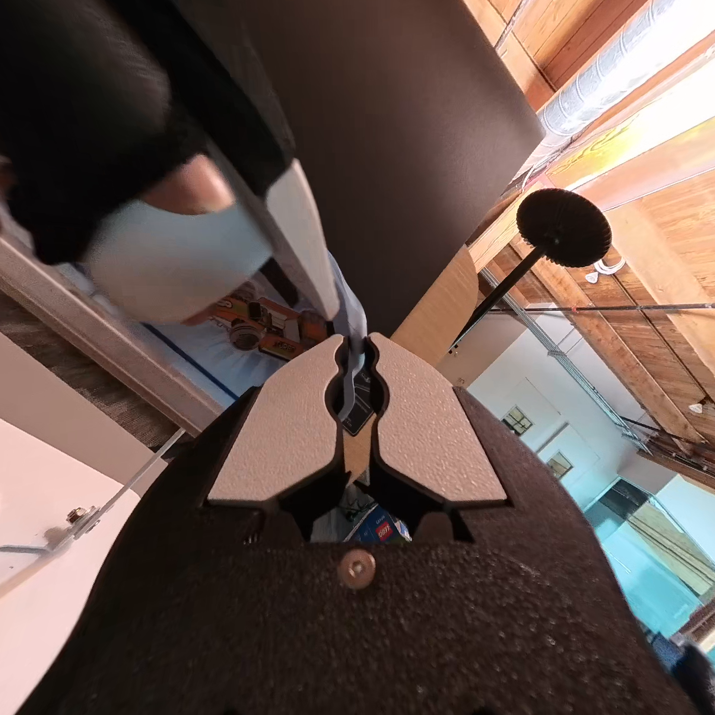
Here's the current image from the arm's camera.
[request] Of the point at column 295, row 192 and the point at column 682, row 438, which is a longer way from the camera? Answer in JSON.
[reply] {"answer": "point at column 682, row 438"}
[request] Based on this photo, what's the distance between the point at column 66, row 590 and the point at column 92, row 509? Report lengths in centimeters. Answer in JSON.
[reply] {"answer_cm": 4.6}
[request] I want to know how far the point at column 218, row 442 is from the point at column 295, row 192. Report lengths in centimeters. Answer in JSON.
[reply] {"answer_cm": 6.8}
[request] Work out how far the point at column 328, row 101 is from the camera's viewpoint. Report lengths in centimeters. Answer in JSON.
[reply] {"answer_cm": 21.1}
